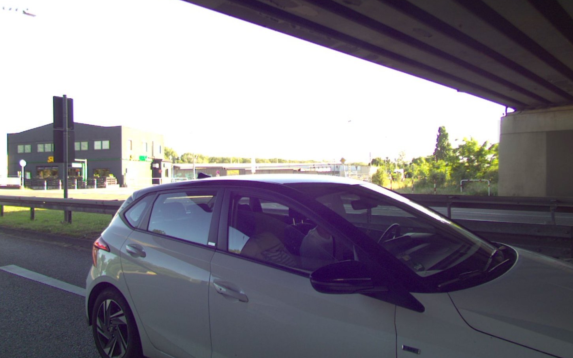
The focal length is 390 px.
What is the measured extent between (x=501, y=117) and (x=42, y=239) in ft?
76.1

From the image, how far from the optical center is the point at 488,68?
1449 cm

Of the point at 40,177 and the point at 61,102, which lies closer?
the point at 61,102

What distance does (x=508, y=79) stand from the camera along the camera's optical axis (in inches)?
638

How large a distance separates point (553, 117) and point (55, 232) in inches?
914

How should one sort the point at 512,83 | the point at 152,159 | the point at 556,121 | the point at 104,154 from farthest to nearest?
the point at 152,159
the point at 104,154
the point at 556,121
the point at 512,83

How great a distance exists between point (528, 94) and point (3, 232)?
2291 cm

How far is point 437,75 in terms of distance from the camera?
15.1m

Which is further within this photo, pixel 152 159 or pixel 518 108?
pixel 152 159

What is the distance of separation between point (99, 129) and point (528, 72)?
44.2 metres

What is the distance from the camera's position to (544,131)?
71.4ft

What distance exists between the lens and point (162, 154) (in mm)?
55508

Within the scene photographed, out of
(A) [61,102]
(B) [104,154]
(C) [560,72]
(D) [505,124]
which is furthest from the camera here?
(B) [104,154]

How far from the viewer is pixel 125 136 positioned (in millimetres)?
46970

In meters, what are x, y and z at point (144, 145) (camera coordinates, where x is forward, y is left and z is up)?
(51.25, 19.18, 4.39)

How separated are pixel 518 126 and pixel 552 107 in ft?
5.54

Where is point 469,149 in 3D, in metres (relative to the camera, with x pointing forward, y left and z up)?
(51.25, -22.43, 3.67)

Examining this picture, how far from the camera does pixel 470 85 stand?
18116mm

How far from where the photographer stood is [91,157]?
153 feet

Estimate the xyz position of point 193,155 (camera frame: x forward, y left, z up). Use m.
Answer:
(76.67, 18.66, 4.62)

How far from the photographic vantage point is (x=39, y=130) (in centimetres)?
4826

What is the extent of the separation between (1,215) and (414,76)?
616 inches
